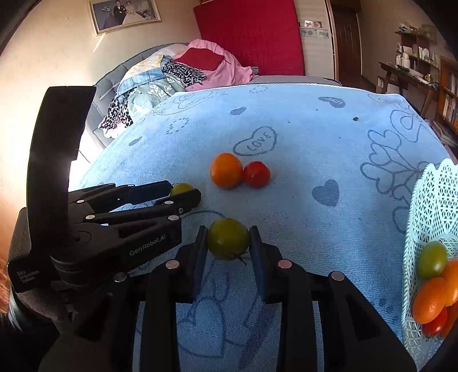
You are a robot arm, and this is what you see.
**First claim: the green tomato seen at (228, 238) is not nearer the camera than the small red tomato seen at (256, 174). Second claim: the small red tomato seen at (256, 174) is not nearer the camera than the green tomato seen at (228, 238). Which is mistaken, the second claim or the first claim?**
the first claim

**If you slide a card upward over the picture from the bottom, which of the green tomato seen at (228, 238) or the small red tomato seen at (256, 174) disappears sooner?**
the green tomato

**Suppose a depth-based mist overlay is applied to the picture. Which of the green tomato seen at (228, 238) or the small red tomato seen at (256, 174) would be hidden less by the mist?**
the green tomato

